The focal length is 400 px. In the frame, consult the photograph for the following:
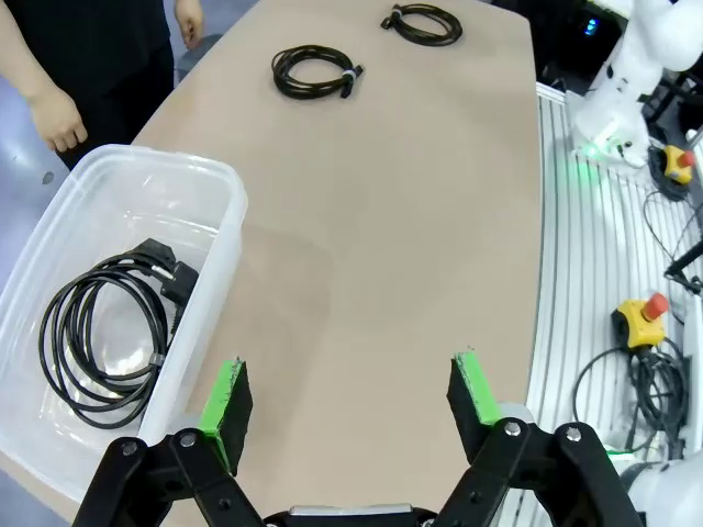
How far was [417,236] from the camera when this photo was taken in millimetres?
474

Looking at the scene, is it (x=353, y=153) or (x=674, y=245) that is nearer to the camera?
(x=353, y=153)

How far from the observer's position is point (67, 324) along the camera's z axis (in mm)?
339

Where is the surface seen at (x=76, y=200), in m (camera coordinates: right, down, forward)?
(-0.298, -0.076, 0.357)

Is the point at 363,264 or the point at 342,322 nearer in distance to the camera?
the point at 342,322

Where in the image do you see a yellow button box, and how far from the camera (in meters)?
[643, 323], 0.535 meters

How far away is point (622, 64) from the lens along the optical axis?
0.614 m

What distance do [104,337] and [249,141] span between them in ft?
1.055

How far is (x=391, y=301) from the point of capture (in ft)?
1.431

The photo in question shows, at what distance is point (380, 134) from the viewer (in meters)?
0.545

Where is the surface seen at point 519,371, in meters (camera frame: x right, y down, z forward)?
(0.188, 0.114, 0.409)

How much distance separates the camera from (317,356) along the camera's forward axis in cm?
40.4

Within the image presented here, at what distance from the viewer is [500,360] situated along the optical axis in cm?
41.3

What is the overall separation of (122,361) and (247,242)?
0.199 meters

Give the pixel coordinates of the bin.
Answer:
[214,235]

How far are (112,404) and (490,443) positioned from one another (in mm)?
360

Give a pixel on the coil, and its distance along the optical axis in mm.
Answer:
[104,342], 378 mm

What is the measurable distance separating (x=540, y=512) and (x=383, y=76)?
73.1cm

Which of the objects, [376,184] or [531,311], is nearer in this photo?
[531,311]

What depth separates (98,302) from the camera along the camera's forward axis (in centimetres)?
39.5
